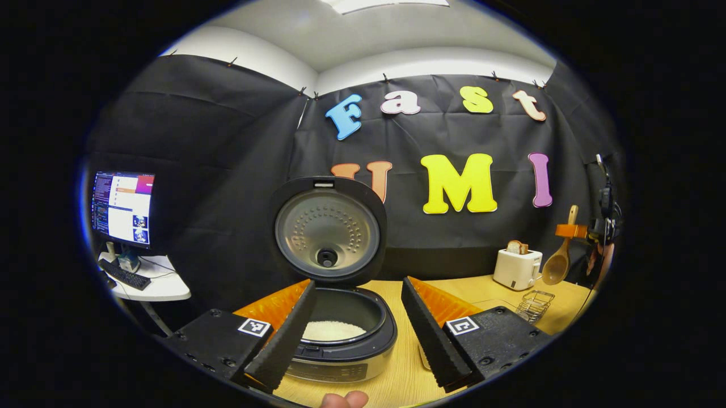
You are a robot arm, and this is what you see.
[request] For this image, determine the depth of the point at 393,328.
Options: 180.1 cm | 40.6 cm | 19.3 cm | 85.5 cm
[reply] 19.3 cm
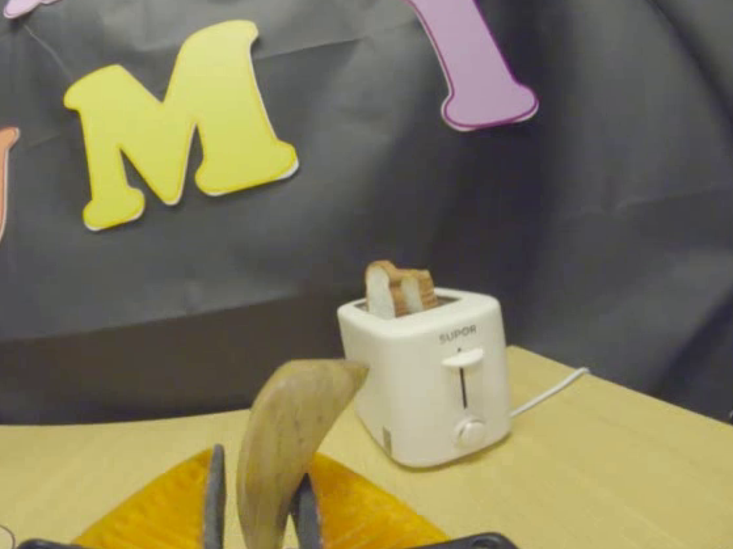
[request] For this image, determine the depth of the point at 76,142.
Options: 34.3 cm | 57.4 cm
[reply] 57.4 cm
